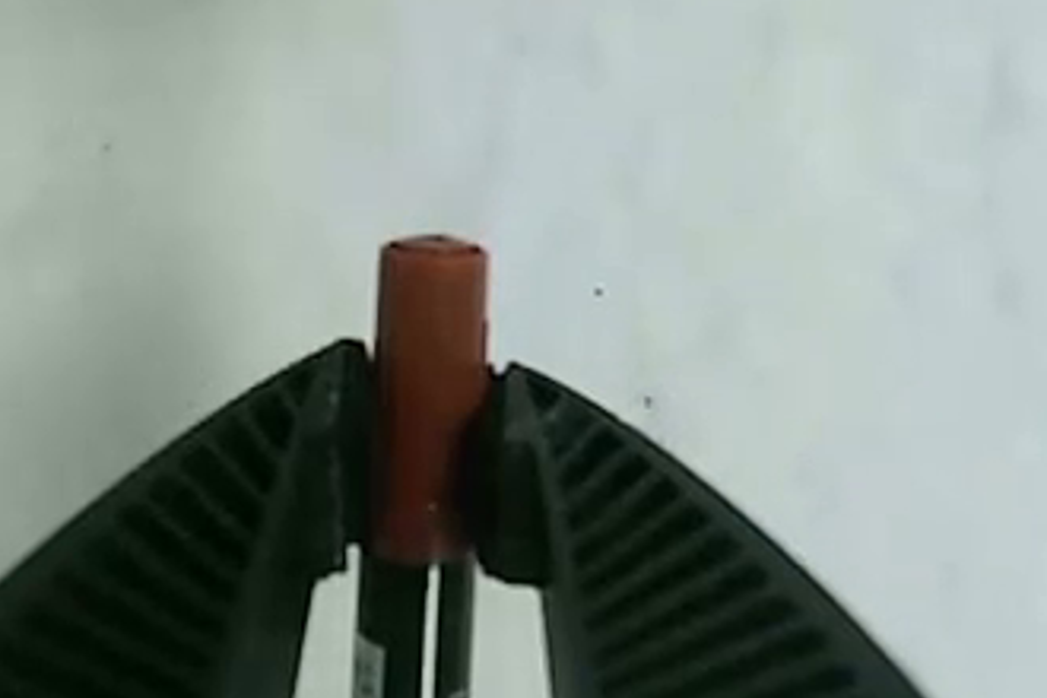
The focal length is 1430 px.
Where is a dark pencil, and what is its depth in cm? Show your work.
Pixel: (429, 353)
Opposite edges: (358, 601), (472, 609)
Apparent size = √((472 - 358)² + (609 - 601)²) = 114 px
True size ≈ 1.1 cm
Depth = focal length · true size / apparent size = 1430 · 1.1 / 114 = 13.8 cm
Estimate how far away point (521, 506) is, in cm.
12.0
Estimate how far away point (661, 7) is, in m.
0.168
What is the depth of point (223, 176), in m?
0.179
